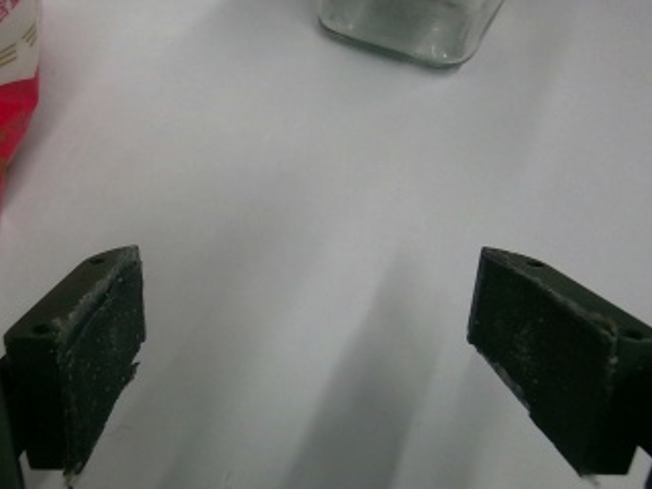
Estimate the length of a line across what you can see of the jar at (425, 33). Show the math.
Actual size ≈ 6.6 cm
Edge pixels: (335, 33), (483, 33)
Size in pixels = 483 - 335 = 148 px
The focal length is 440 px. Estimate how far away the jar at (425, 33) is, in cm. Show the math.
Distance = focal length * actual size / size in pixels = 440 * 6.6 / 148 = 19.6 cm
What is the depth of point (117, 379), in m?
0.081
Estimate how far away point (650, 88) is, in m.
0.201
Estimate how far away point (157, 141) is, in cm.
15.8
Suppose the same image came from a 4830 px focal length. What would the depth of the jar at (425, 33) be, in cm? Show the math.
Distance = focal length * actual size / size in pixels = 4830 * 6.6 / 148 = 215.4 cm
